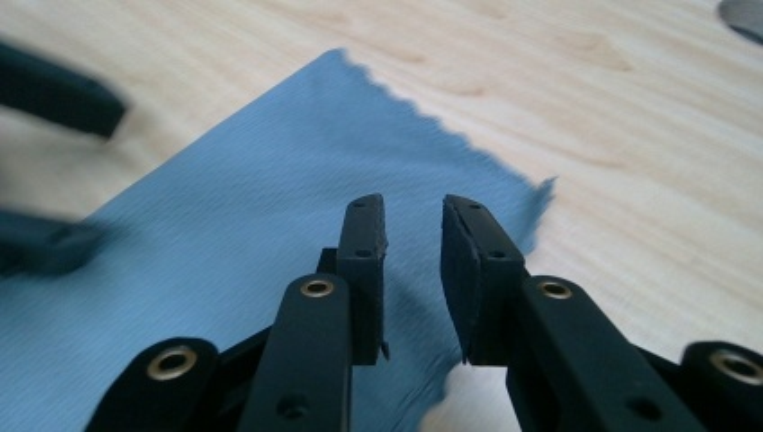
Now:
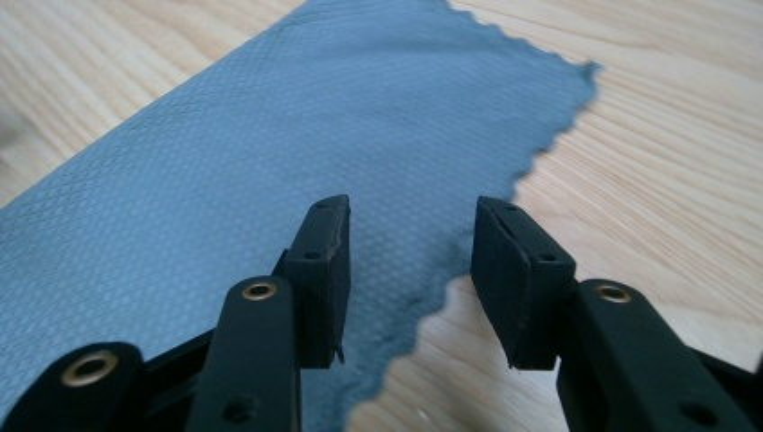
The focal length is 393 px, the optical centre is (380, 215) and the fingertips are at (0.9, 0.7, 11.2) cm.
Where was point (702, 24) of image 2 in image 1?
[667, 141]
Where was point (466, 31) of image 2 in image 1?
[432, 141]
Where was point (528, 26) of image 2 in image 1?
[496, 133]
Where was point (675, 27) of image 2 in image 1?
[641, 143]
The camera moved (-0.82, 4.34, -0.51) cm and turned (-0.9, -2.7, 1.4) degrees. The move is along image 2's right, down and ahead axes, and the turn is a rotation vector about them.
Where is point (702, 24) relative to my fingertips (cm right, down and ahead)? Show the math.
Match in image 1: (667, 141)
Lens distortion: small
Corrected for the turn = (667, 141) rotated by (0.9, 2.7, -1.4) degrees = (695, 124)
Parallax in y = 124 - 24 = 100 px
Pixels from centre = 124 - 215 = -91 px
Depth = (focal length · move down - pixels from centre · move ahead) / parallax = (393 · 4.34 - (-91) · (-0.51)) / 100 = (1705.62 - 46.41) / 100 = 1659.21 / 100 = 16.6 cm
Right of the camera ≈ 13.7 cm
Down from the camera ≈ -8.2 cm
Offset = (right, down, depth) - fingertips = (13.7, -8.2, 16.6) - (0.9, 0.7, 11.2) = (12.8, -8.9, 5.4) cm
Between the fingers? no
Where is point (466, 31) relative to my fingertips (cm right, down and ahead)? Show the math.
Match in image 1: (432, 141)
Lens distortion: small
Corrected for the turn = (432, 141) rotated by (0.9, 2.7, -1.4) degrees = (449, 133)
Parallax in y = 133 - 31 = 102 px
Pixels from centre = 133 - 215 = -82 px
Depth = (focal length · move down - pixels from centre · move ahead) / parallax = (393 · 4.34 - (-82) · (-0.51)) / 102 = (1705.62 - 41.82) / 102 = 1663.8 / 102 = 16.3 cm
Right of the camera = (x - centre x) · depth / focal length = (466 - 380) · 16.3 / 393 = 3.6 cm
Down from the camera = (y - centre y) · depth / focal length = (31 - 215) · 16.3 / 393 = -7.6 cm
Offset = (right, down, depth) - fingertips = (3.6, -7.6, 16.3) - (0.9, 0.7, 11.2) = (2.7, -8.3, 5.1) cm
Between the fingers? no
